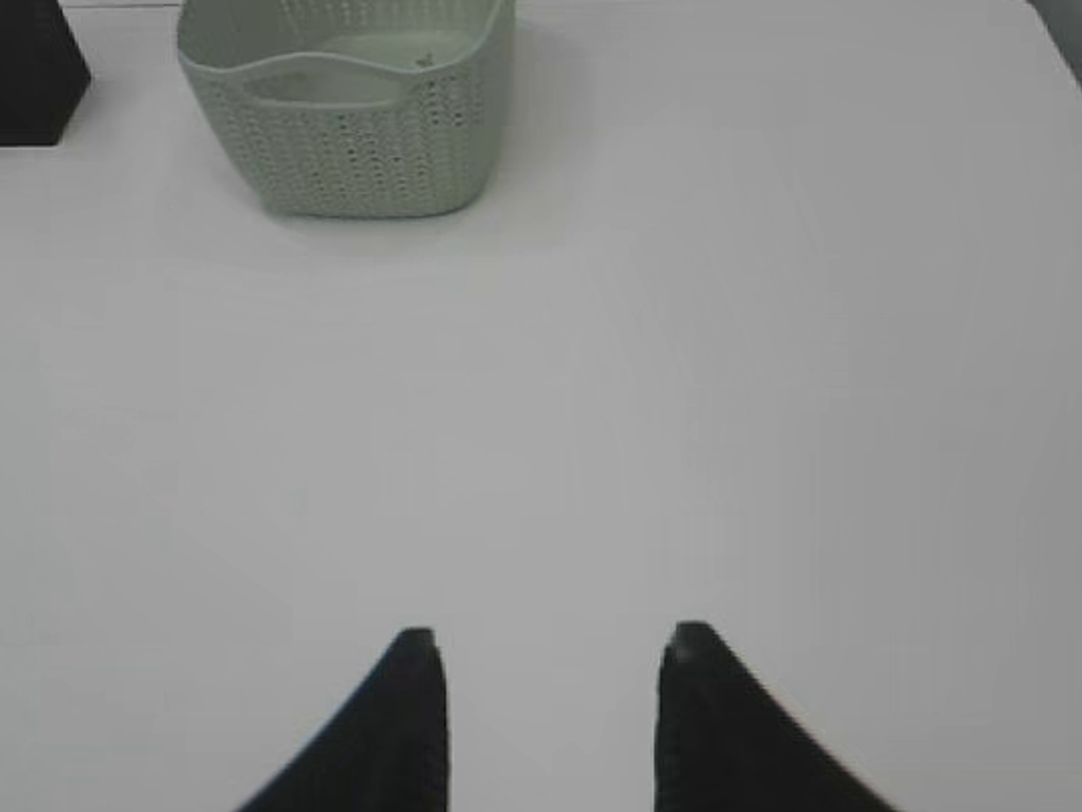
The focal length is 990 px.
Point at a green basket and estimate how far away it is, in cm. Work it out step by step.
Location: (352, 132)
Edges: (202, 110), (507, 110)
Apparent size = 507 - 202 = 305 px
Actual size ≈ 14.5 cm
Distance = focal length · actual size / apparent size = 990 · 14.5 / 305 = 47.1 cm
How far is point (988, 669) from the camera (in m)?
0.355
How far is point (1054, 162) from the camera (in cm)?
52.5
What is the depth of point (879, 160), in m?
0.532
